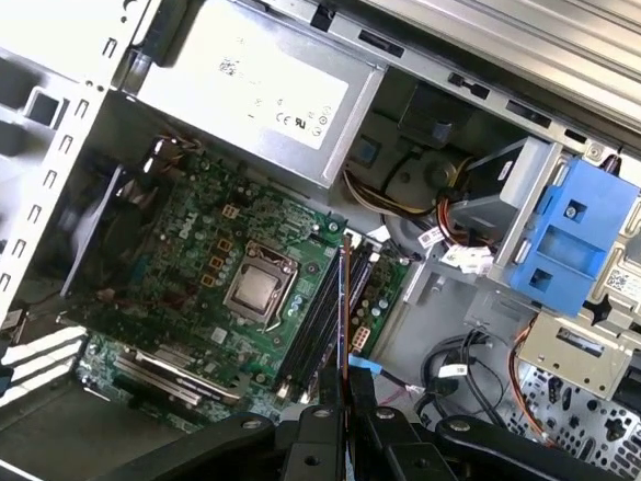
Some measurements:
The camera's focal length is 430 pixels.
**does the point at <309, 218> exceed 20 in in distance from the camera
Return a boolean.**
False

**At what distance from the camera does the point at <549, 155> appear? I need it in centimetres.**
24.9 cm or so.

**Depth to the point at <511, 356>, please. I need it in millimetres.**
That's 361 mm.

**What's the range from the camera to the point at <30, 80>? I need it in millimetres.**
Approximately 410 mm.

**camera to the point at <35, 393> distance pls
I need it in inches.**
Maybe 13.9 in.

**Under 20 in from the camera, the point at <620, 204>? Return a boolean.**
True

